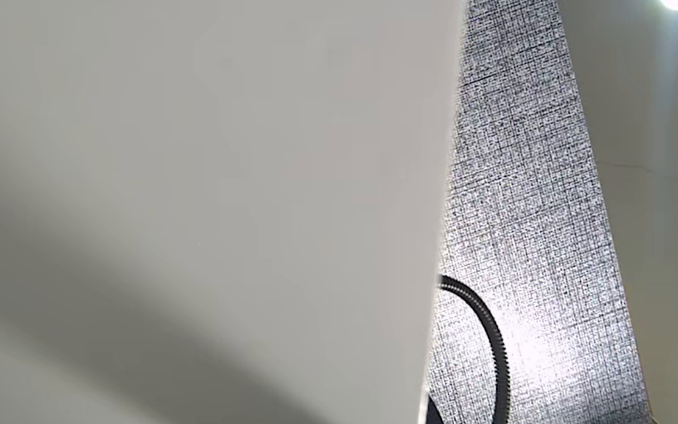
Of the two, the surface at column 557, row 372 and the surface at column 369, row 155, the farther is the surface at column 557, row 372.
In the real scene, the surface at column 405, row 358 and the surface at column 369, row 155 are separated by 0.025 m, point to point.
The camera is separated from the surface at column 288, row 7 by 0.056 m.
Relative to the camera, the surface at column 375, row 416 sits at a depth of 0.076 m.
